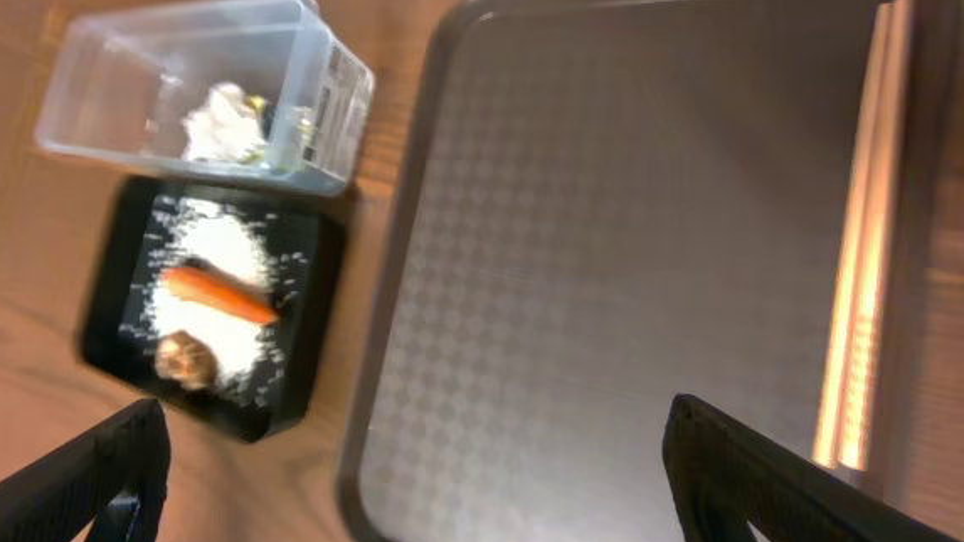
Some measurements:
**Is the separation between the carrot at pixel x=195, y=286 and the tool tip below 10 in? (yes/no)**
no

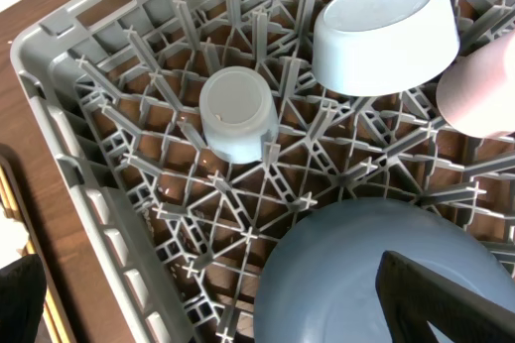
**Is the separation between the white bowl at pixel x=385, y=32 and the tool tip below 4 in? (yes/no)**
no

